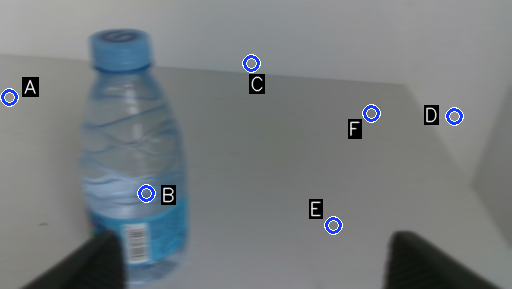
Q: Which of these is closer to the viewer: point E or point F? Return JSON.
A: {"answer": "point E"}
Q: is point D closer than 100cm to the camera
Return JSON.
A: {"answer": true}
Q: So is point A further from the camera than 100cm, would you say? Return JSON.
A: {"answer": false}
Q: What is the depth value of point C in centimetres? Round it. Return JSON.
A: {"answer_cm": 64}
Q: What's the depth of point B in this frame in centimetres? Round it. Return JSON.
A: {"answer_cm": 25}
